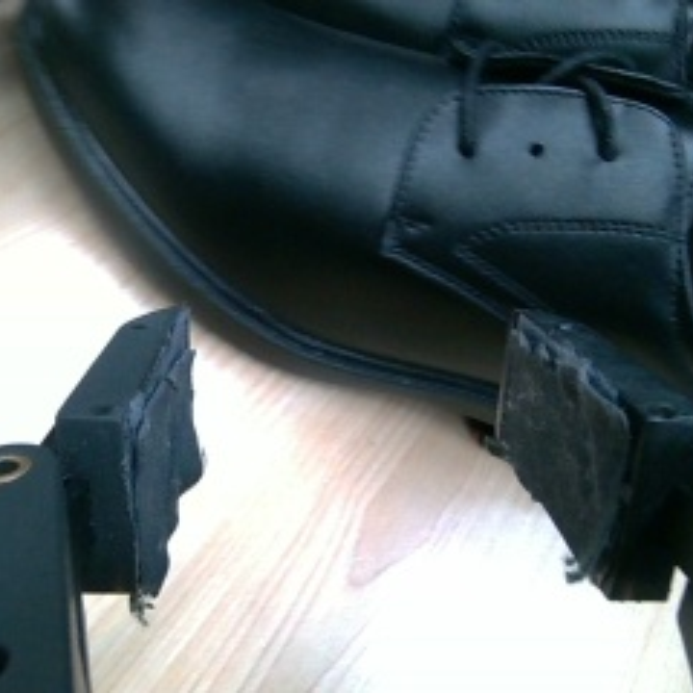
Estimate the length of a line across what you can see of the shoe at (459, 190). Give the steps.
Real size ≈ 10.1 cm
Opposite edges: (423, 394), (484, 53)
Size in the image = √((484 − 423)² + (394 − 53)²) = 346 px
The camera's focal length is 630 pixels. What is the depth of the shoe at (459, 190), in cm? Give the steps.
Distance from the camera = focal length × real size / size in the image = 630 × 10.1 / 346 = 18.4 cm
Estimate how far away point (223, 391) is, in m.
0.199
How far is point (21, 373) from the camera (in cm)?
17.8
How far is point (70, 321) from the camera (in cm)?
18.9
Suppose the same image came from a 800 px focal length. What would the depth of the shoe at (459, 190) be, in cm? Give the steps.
Distance from the camera = focal length × real size / size in the image = 800 × 10.1 / 346 = 23.4 cm
